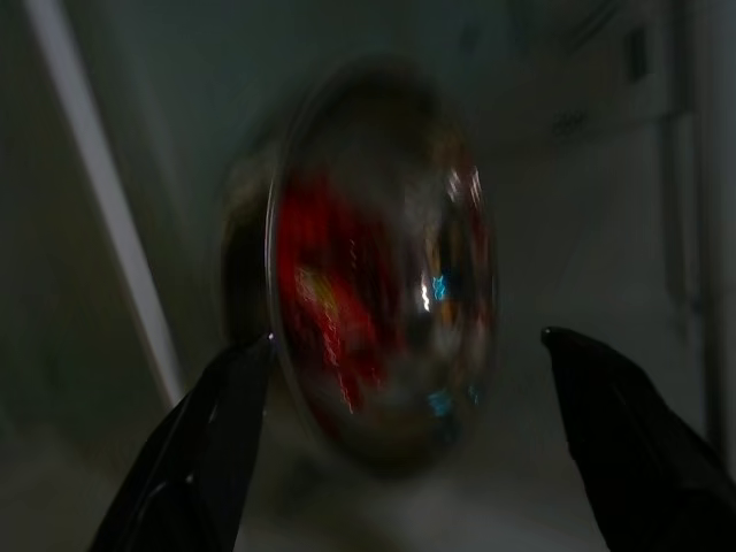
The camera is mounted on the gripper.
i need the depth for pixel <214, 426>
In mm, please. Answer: about 77 mm
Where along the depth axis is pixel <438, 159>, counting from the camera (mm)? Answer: about 215 mm
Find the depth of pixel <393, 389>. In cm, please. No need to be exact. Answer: about 21 cm
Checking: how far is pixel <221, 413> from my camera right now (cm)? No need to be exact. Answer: about 8 cm
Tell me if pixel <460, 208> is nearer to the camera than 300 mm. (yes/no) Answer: yes
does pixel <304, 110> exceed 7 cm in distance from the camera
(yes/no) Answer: yes
